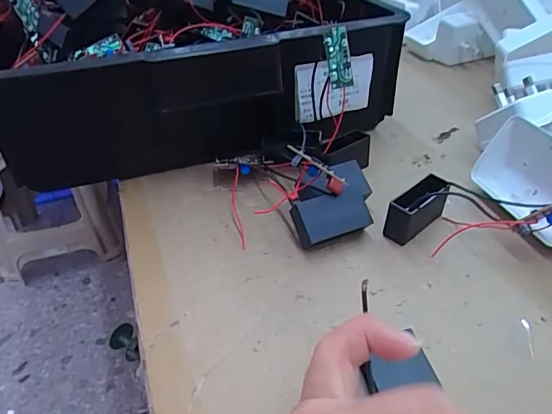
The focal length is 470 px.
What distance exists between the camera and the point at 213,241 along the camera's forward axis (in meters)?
0.324

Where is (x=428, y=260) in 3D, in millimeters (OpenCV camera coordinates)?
(96, 34, 295)

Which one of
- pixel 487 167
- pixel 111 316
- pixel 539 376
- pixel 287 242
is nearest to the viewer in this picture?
pixel 539 376

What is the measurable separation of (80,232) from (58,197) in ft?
1.619

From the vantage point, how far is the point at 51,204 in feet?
5.863

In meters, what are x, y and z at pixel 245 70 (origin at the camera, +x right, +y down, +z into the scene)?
(-0.023, -0.102, 0.349)

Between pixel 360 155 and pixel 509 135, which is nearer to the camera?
pixel 509 135

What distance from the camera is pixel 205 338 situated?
0.255 meters

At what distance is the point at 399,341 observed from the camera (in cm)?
16.0

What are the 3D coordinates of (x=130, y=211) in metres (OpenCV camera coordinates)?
(-0.113, 0.003, 0.362)

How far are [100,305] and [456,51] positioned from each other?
117.3cm

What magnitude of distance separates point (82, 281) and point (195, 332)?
50.65 inches

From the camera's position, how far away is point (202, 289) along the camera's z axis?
0.942ft

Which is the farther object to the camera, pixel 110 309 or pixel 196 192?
pixel 110 309

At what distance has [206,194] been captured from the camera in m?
0.373

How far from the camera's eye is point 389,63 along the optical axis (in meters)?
0.405

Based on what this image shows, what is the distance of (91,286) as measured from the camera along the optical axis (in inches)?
55.06

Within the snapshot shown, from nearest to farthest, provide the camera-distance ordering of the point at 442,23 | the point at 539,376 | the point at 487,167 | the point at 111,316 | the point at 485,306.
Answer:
the point at 539,376 < the point at 485,306 < the point at 487,167 < the point at 442,23 < the point at 111,316

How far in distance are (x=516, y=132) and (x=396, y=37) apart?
0.404 ft

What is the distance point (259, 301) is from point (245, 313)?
1.3 cm

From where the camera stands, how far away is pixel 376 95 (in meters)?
0.425

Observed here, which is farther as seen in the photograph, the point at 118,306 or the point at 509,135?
the point at 118,306

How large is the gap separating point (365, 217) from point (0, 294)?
1428 millimetres
